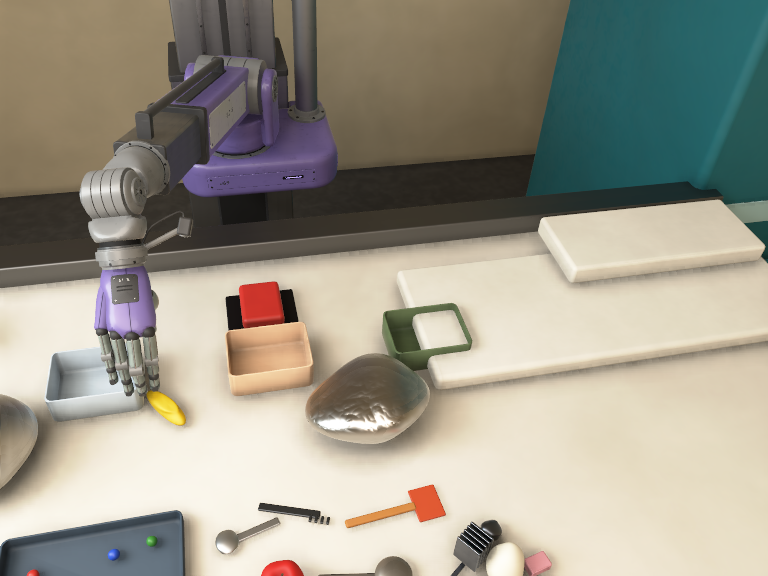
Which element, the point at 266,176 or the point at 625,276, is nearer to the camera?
the point at 625,276

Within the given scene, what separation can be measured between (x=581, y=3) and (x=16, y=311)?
1571 millimetres

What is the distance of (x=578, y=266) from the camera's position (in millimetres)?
1254

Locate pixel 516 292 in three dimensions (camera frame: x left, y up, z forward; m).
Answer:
(-0.237, -0.008, 1.253)

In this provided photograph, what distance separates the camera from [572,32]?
76.86 inches

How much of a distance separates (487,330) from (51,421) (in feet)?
2.272

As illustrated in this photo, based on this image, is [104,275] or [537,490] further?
[537,490]

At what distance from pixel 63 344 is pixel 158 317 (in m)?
0.155

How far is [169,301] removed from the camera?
1.240 m

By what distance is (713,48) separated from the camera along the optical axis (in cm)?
141.2

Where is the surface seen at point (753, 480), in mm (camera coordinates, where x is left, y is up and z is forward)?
(-541, -282, 1027)

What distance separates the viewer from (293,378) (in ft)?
3.574

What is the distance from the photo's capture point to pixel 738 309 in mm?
1250

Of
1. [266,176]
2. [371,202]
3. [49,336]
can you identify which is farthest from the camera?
[371,202]

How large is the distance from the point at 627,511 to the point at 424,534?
0.289 metres

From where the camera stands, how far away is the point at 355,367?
1.050 m

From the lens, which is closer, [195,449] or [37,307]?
[195,449]

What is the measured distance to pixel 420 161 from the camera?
3.063 meters

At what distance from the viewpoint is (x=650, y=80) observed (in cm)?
162.8

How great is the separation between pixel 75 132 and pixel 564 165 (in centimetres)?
178.6

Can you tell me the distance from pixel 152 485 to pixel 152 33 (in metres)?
1.940

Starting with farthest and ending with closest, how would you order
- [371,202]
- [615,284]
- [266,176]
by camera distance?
[371,202] → [266,176] → [615,284]

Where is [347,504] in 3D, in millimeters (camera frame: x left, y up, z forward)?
(50, -298, 964)
